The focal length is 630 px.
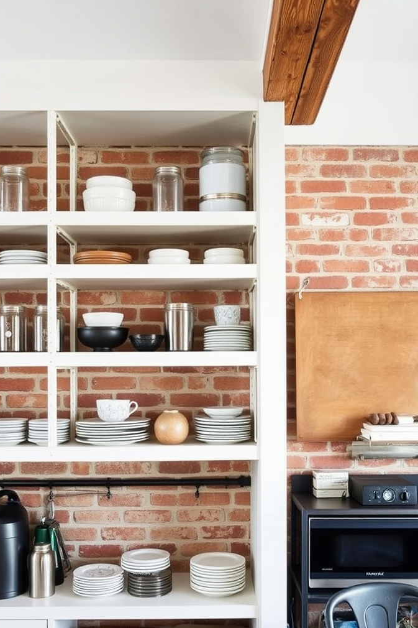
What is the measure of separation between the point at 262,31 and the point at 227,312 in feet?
3.37

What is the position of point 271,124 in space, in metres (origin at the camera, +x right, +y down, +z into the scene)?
(0.24, -0.71, 2.41)

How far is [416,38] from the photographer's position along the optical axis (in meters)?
2.63

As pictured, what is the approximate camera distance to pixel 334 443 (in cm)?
277

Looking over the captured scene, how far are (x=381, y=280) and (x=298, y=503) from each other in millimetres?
1065

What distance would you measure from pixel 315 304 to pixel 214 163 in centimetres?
76

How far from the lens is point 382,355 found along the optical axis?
9.08 ft

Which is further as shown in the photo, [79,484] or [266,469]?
[79,484]

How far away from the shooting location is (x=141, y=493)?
9.04 feet

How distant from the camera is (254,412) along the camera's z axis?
2481mm

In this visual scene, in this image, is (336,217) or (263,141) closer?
(263,141)

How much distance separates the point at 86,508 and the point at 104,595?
444 mm

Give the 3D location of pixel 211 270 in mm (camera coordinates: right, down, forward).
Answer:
(10, -161, 2394)

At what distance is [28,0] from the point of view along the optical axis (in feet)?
7.49

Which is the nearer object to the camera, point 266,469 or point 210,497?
point 266,469

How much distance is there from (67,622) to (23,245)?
64.0 inches

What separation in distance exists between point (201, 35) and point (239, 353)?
3.84ft

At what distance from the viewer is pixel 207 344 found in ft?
8.09

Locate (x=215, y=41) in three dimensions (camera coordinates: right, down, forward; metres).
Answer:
(0.03, -0.99, 2.40)

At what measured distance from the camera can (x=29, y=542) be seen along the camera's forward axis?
2.63 metres

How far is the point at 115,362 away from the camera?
94.0 inches
